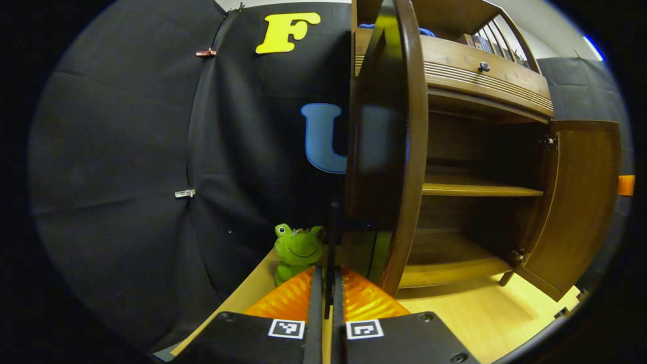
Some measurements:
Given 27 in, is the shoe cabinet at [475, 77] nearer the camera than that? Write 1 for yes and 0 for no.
1
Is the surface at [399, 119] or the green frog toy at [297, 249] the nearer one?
surface at [399, 119]
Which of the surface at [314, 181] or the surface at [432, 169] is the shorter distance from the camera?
surface at [432, 169]
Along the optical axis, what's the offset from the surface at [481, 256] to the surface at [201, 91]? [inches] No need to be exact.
8
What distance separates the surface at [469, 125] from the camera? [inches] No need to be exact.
23
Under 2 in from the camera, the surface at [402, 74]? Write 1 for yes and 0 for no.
0
